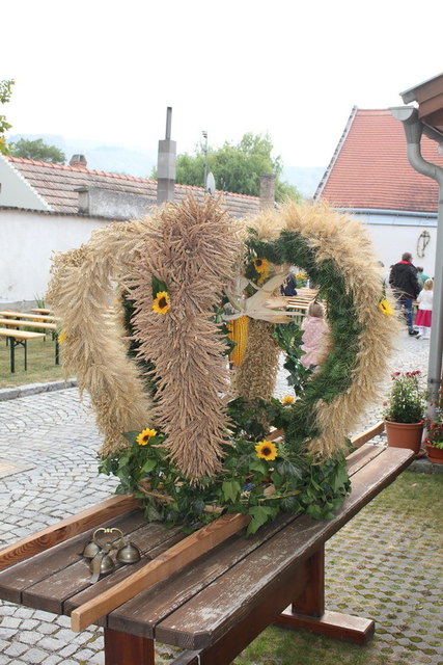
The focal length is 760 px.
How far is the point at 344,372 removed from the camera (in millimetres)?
3014

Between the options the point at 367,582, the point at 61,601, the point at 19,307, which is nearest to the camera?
the point at 61,601

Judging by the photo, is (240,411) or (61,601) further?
(240,411)

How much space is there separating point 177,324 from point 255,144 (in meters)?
75.4

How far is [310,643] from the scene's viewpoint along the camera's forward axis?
374 centimetres

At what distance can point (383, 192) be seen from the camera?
81.6ft

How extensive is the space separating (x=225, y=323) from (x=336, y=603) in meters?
1.80

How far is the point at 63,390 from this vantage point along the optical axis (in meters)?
9.84

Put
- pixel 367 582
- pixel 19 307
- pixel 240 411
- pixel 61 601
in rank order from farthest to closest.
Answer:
pixel 19 307
pixel 367 582
pixel 240 411
pixel 61 601

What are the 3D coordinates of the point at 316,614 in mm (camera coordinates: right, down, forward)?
(485, 1432, 3838)

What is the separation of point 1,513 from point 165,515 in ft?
8.79

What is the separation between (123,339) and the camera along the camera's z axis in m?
3.05

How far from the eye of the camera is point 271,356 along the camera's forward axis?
143 inches

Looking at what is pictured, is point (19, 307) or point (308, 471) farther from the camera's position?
point (19, 307)

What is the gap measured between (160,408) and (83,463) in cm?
386

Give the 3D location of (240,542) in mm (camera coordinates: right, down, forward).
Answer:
(70, 785, 2822)

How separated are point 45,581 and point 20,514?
116 inches

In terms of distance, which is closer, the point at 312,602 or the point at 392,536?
the point at 312,602

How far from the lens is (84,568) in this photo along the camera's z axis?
8.36 ft

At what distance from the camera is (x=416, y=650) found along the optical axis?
3.64 meters

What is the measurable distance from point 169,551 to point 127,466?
1.94 feet

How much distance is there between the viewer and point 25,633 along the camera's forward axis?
3.66 metres

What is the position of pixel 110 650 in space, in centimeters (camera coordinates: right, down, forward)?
(-36, 102, 243)
